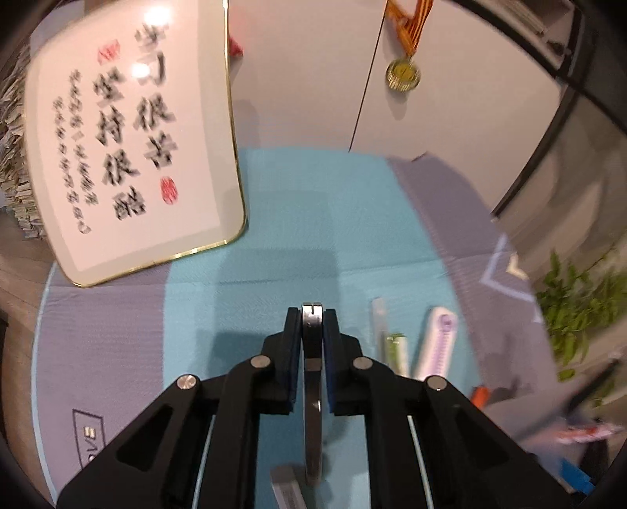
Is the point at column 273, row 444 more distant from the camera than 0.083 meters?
Yes.
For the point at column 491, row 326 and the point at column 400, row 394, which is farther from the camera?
The point at column 491, row 326.
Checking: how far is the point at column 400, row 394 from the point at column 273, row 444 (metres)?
0.110 meters.
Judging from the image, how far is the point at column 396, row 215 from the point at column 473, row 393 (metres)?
0.196 meters.
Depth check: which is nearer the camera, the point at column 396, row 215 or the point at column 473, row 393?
The point at column 473, row 393.
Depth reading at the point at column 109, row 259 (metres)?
0.148 meters.
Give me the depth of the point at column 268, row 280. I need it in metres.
0.185 meters.
